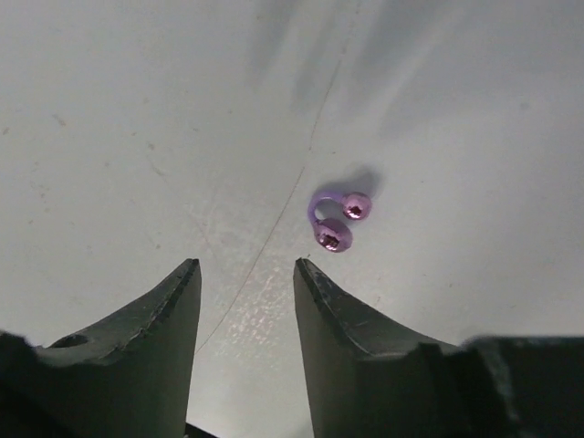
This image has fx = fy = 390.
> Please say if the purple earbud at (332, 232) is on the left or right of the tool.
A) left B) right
B
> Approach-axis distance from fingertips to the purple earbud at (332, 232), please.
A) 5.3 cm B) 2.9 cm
B
